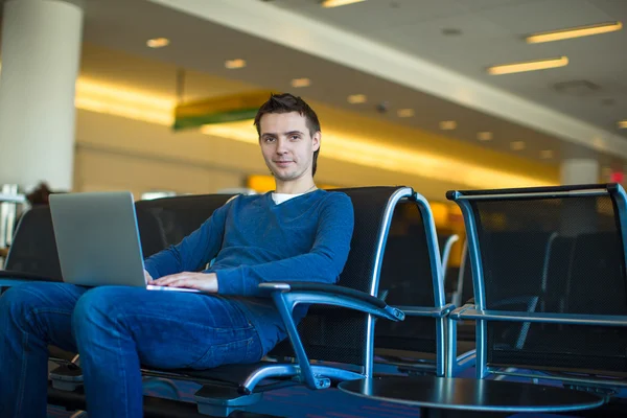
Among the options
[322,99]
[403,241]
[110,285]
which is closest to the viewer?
[110,285]

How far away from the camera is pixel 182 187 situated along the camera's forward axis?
13.7m

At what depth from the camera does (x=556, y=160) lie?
16.7 meters

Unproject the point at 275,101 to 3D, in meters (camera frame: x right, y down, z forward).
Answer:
(-0.12, -0.34, 2.51)

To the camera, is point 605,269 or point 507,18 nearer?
point 605,269

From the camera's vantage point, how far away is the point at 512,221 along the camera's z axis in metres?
2.28

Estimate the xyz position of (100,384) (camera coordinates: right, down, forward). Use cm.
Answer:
(-50, 41, 188)

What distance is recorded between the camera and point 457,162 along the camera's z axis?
19984 mm

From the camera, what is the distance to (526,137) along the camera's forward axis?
46.1ft

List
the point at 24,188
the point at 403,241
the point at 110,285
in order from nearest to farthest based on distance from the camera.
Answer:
the point at 110,285 → the point at 403,241 → the point at 24,188

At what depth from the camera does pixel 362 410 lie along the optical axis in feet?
11.3

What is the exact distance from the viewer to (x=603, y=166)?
1700cm

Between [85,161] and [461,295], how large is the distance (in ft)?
29.5

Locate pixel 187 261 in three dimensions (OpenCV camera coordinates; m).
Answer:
(-0.41, 0.17, 2.60)

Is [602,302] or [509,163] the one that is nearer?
[602,302]

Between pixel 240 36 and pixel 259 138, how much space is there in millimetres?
5885

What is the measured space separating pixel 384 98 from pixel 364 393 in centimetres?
970

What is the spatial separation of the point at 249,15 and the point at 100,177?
530cm

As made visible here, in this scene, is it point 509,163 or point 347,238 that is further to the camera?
point 509,163

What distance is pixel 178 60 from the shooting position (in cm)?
917

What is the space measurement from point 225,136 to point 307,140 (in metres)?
11.8

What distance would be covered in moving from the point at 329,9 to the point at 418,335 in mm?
6343

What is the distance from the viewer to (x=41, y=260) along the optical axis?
3285mm
